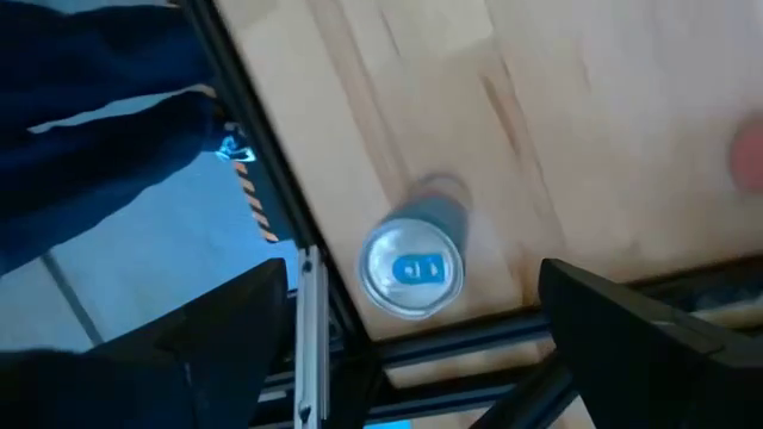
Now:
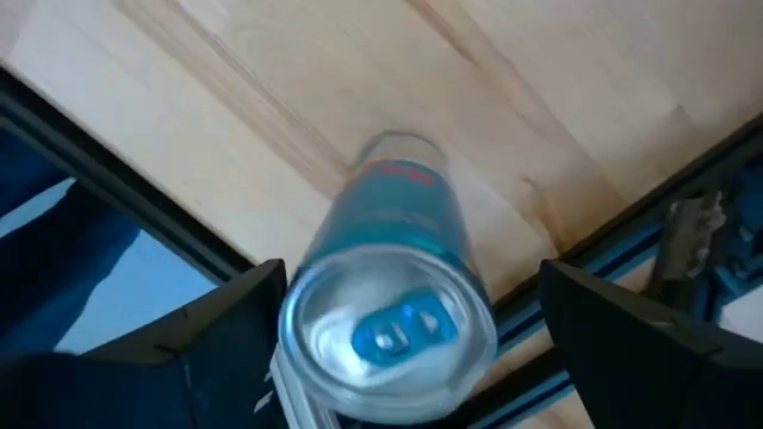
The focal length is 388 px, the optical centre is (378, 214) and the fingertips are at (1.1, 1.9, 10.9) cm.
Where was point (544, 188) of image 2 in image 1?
[530, 255]
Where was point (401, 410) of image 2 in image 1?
[396, 313]
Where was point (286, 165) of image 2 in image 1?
[371, 165]
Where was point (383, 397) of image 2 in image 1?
[390, 303]
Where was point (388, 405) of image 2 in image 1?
[391, 307]
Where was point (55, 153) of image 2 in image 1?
[224, 80]
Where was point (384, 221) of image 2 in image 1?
[433, 215]
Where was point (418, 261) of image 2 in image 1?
[442, 239]
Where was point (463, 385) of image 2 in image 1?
[432, 312]
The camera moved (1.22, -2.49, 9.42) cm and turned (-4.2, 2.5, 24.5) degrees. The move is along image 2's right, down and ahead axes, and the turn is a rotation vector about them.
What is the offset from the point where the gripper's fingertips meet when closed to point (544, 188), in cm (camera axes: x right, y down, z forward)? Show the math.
In image 1: (530, 255)
Lens distortion: small
Without the rotation = (530, 255) rotated by (4.2, -2.5, -24.5) degrees = (509, 165)
Disparity in x = 509 - 544 = -35 px
Pixels from centre = 509 - 378 = 131 px
Depth = (focal length * move right - pixels from centre * move ahead) / disparity = (388 * 1.22 - 131 * 9.42) / (-35) = (473.36 - 1234.02) / (-35) = -760.66 / (-35) = 21.7 cm
Right of the camera = (x - centre x) * depth / focal length = (544 - 378) * 21.7 / 388 = 9.3 cm
Down from the camera = (y - centre y) * depth / focal length = (188 - 214) * 21.7 / 388 = -1.5 cm
Offset = (right, down, depth) - fingertips = (9.3, -1.5, 21.7) - (1.1, 1.9, 10.9) = (8.2, -3.4, 10.8) cm
Between the fingers? no
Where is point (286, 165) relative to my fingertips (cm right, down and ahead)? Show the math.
In image 1: (371, 165)
Lens distortion: small
Without the rotation = (371, 165) rotated by (4.2, -2.5, -24.5) degrees = (328, 148)
Disparity in x = 328 - 286 = 42 px
Pixels from centre = 328 - 378 = -50 px
Depth = (focal length * move right - pixels from centre * move ahead) / disparity = (388 * 1.22 - (-50) * 9.42) / 42 = (473.36 - (-471)) / 42 = 944.36 / 42 = 22.5 cm
Right of the camera = (x - centre x) * depth / focal length = (286 - 378) * 22.5 / 388 = -5.3 cm
Down from the camera = (y - centre y) * depth / focal length = (165 - 214) * 22.5 / 388 = -2.8 cm
Offset = (right, down, depth) - fingertips = (-5.3, -2.8, 22.5) - (1.1, 1.9, 10.9) = (-6.4, -4.7, 11.6) cm
Between the fingers? no
